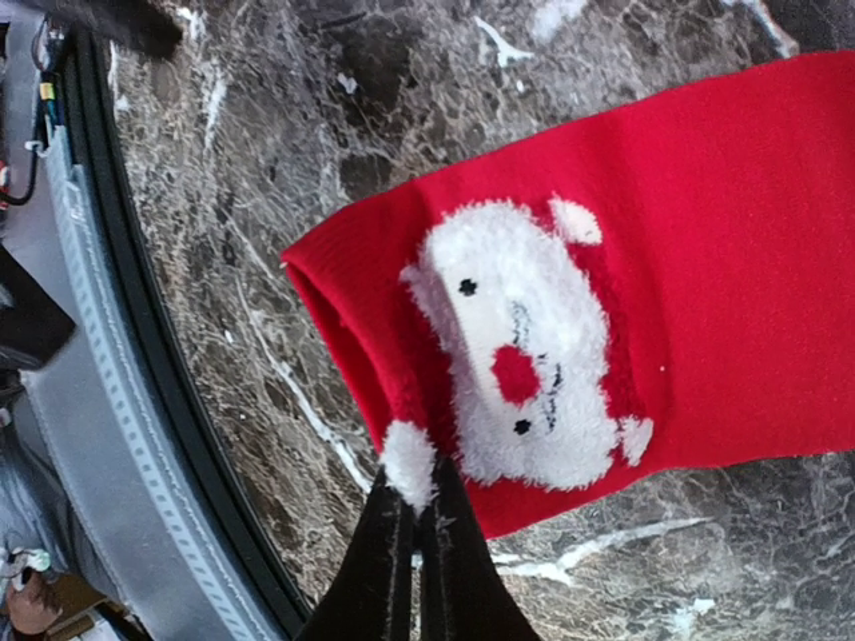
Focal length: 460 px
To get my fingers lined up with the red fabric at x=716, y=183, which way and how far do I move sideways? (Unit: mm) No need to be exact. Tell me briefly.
Something like 54 millimeters to the right.
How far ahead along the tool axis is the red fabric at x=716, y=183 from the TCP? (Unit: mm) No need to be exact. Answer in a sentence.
It's 23 millimeters.
